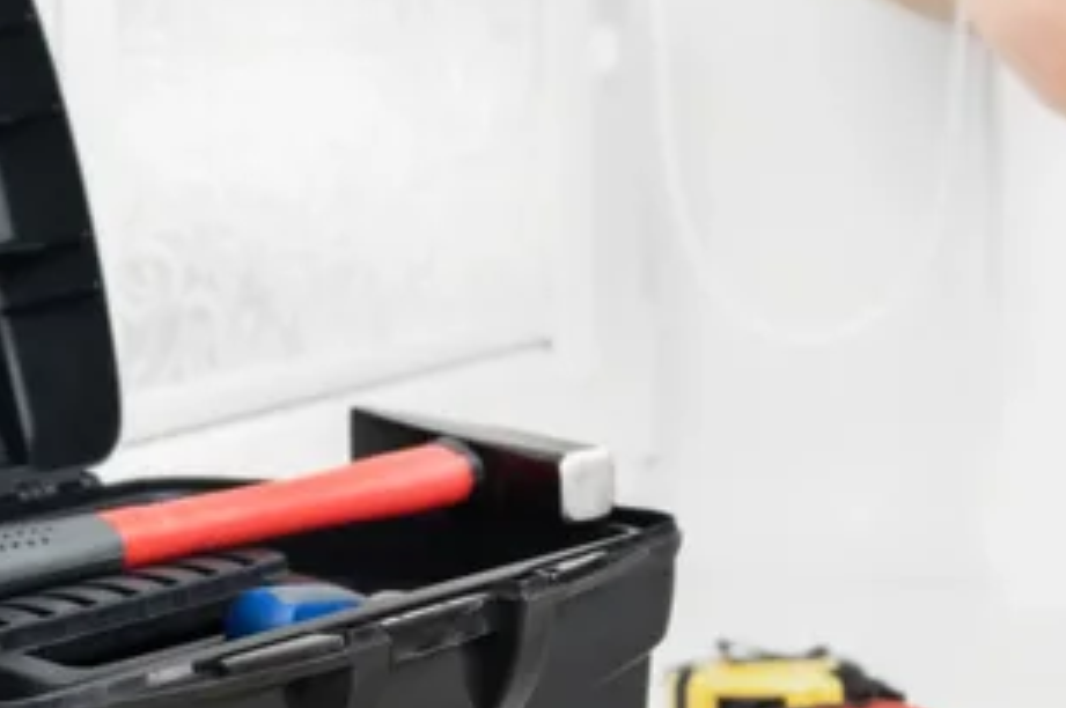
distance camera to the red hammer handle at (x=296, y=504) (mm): 1318
